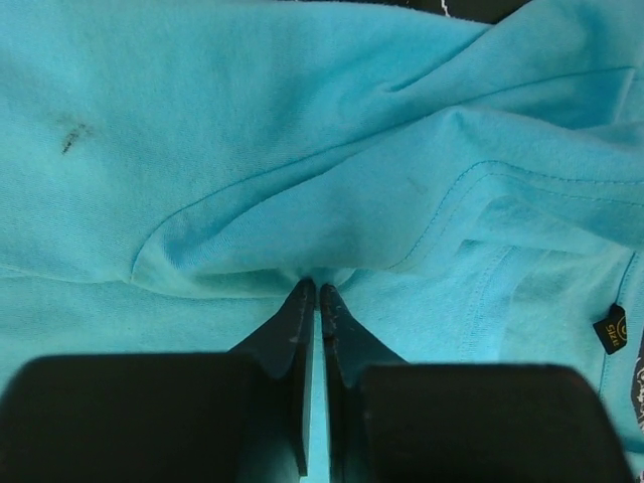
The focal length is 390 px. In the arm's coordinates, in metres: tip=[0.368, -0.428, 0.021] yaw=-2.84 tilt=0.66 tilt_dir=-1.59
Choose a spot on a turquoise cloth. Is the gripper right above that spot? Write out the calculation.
Turquoise cloth: pixel (204, 155)
Going straight down, the gripper lands at: (317, 294)
Error right in the image ≈ -0.038 m
Error up in the image ≈ 0.052 m
Image right, in the arm's axes = (cos(yaw), sin(yaw)) = (cos(-2.84), sin(-2.84)) = (-0.955, -0.297)
Image up, in the arm's axes = (-sin(yaw), cos(yaw)) = (0.297, -0.955)
Move = error right × image right + error up × image up = -0.038 × (-0.955, -0.297) + 0.052 × (0.297, -0.955) = (0.052, -0.038) m
Target = tip + move = (0.368, -0.428) + (0.052, -0.038) = (0.420, -0.466) m
Distance to move = √(0.052² + (-0.038)²) = 0.064 m
Lined up (within 0.02 m)? 0.064 ≥ 0.02, so no
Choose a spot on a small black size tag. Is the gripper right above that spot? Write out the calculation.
Small black size tag: pixel (611, 329)
Going straight down, the gripper lands at: (317, 294)
Error right in the image ≈ 0.137 m
Error up in the image ≈ -0.026 m
Image right, in the arm's axes = (cos(yaw), sin(yaw)) = (cos(-2.84), sin(-2.84)) = (-0.955, -0.297)
Image up, in the arm's axes = (-sin(yaw), cos(yaw)) = (0.297, -0.955)
Move = error right × image right + error up × image up = 0.137 × (-0.955, -0.297) + (-0.026) × (0.297, -0.955) = (-0.139, -0.016) m
Target = tip + move = (0.368, -0.428) + (-0.139, -0.016) = (0.229, -0.444) m
Distance to move = √((-0.139)² + (-0.016)²) = 0.140 m
Lined up (within 0.02 m)? 0.140 ≥ 0.02, so no
